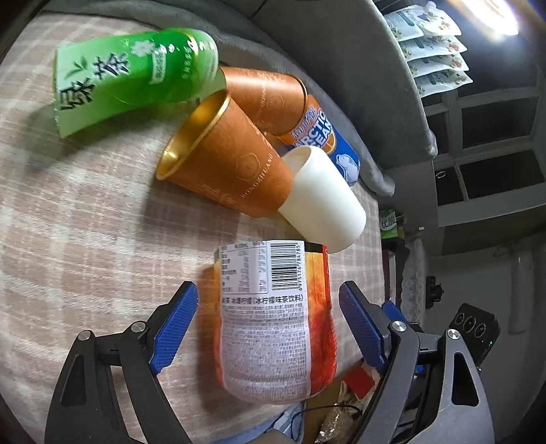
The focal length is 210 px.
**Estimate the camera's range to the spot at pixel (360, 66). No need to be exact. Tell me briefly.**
Maybe 218 millimetres.

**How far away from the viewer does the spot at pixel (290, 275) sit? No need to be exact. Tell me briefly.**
106 millimetres from the camera.

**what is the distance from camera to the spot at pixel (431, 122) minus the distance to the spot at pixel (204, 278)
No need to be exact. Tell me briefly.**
Around 906 millimetres, I think.

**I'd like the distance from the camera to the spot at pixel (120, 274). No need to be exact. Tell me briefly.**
Close to 105 millimetres.

